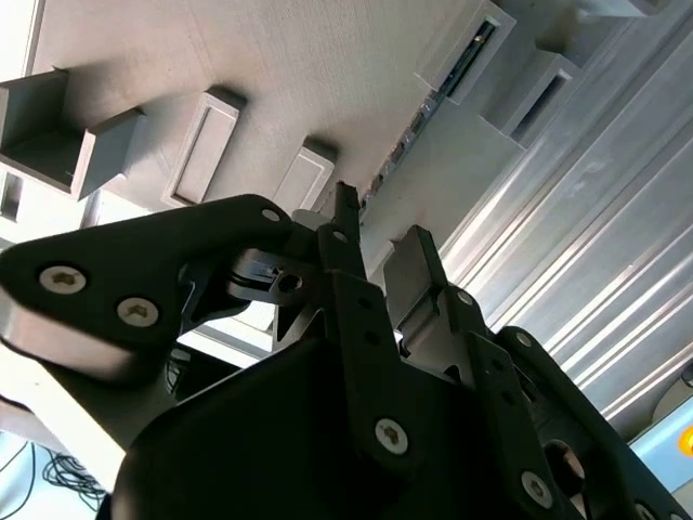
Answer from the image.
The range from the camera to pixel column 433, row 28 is 177 mm.
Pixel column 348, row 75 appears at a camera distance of 186 mm.
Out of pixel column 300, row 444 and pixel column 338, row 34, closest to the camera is pixel column 300, row 444.
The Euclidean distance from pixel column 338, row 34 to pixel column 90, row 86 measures 113 mm.
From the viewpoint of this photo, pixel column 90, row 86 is 190 mm away.
